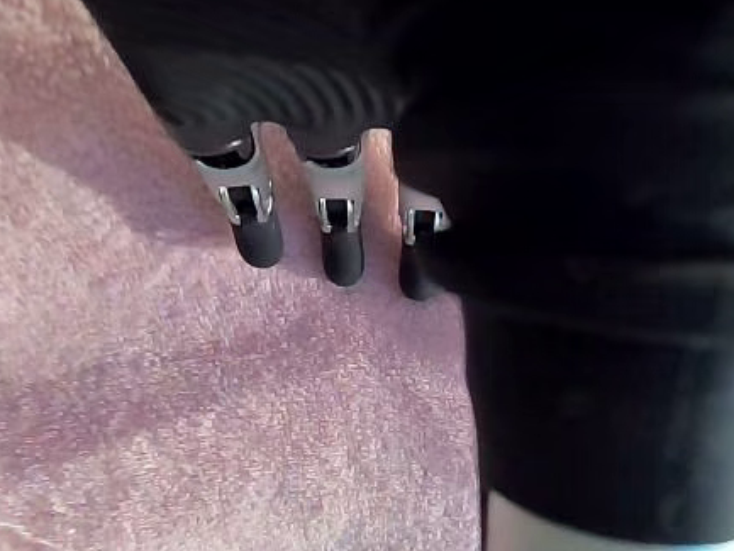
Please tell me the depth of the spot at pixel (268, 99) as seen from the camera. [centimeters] ~8.7 cm
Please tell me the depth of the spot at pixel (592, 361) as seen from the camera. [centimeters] ~5.1 cm
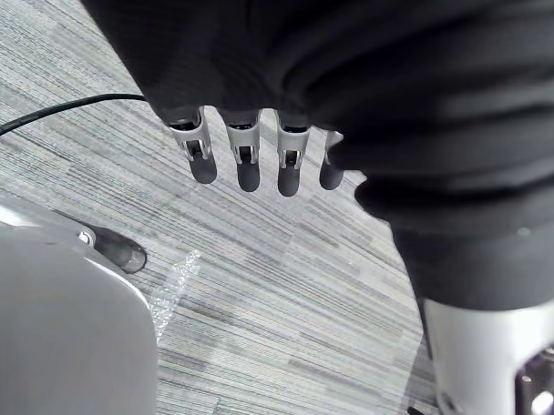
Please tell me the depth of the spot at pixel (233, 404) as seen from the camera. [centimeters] ~62.0 cm
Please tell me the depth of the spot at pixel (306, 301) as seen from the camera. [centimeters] ~69.9 cm
